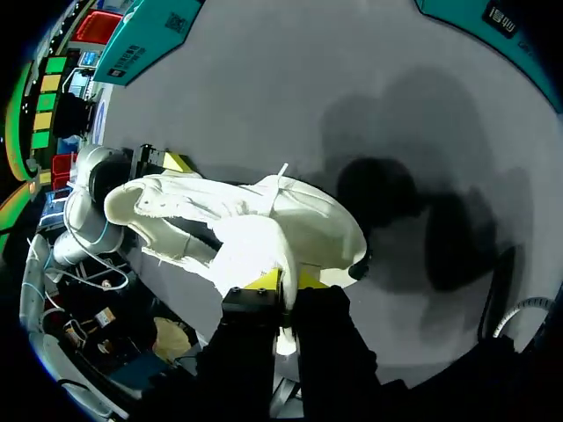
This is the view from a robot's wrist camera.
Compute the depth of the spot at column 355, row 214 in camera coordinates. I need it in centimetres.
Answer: The depth is 16.4 centimetres.
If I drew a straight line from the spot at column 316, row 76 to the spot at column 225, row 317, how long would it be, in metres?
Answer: They're about 0.208 metres apart.
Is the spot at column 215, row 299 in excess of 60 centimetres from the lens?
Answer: No.
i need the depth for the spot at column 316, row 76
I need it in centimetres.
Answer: 15.7 centimetres from the camera.
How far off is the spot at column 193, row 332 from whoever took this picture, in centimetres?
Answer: 138.6 centimetres or so.
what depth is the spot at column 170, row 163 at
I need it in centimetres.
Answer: Around 20.4 centimetres.
